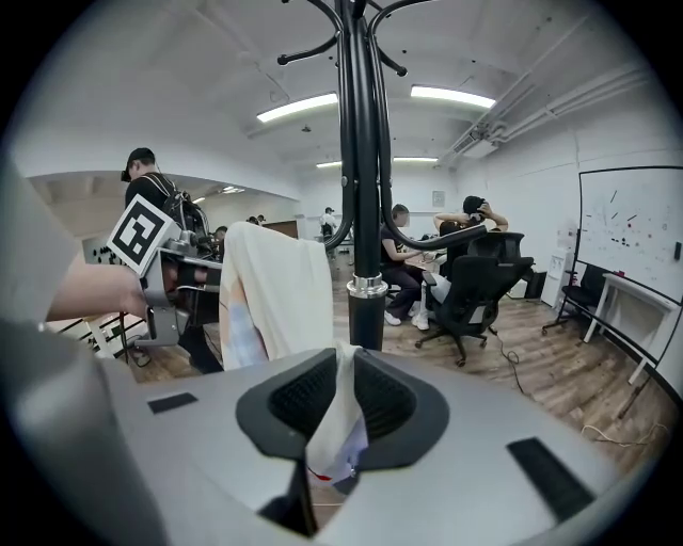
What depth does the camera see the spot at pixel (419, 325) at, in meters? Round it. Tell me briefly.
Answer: I'd estimate 1.5 m.
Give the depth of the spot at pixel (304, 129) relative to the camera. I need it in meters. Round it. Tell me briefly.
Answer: About 2.2 m from the camera.
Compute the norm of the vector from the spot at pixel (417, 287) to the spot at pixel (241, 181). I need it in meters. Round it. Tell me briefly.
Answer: About 3.9 m.
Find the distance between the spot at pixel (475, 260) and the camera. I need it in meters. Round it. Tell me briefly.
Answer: Looks like 0.7 m.
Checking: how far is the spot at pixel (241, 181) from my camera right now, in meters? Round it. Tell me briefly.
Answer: I'd estimate 2.8 m.
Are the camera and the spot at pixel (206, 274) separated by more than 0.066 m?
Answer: yep
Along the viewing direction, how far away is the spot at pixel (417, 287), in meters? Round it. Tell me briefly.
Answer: Somewhere near 1.6 m.
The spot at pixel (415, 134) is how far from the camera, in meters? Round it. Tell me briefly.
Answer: Somewhere near 3.2 m.
